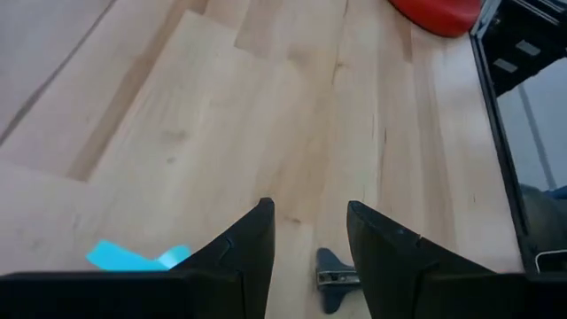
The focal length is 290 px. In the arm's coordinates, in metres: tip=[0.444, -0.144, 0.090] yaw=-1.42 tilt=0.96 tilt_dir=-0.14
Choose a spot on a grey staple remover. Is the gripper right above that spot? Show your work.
Grey staple remover: pixel (334, 276)
Going straight down, the gripper lands at: (242, 266)
Gap right in the image ≈ 0.061 m
Gap up in the image ≈ -0.005 m
Image right, in the arm's axes = (cos(yaw), sin(yaw)) = (cos(-1.42), sin(-1.42)) = (0.150, -0.989)
Image up, in the arm's axes = (-sin(yaw), cos(yaw)) = (0.989, 0.150)
Move = gap right * image right + gap up * image up = 0.061 * (0.150, -0.989) + (-0.005) * (0.989, 0.150) = (0.004, -0.061) m
New position = tip + move = (0.444, -0.144) + (0.004, -0.061) = (0.448, -0.205) m
Distance to move = sqrt(0.004^2 + (-0.061)^2) = 0.061 m
Lined up (within 0.02 m)? 0.061 >= 0.02, so no
